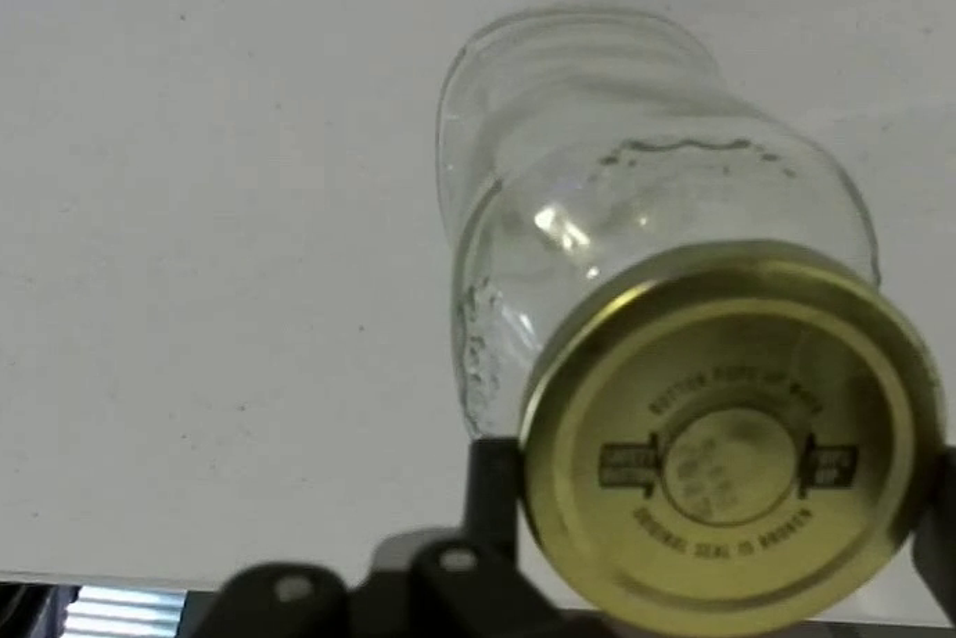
If the image is split into two equal columns numbered 0 and 1 from the right, which holds the gold-olive lid at (733, 423), column 0 or column 1?
column 0
Hit the jar at (690, 354) from its left side, as seen in the image: would it move toward the picture's middle?
no
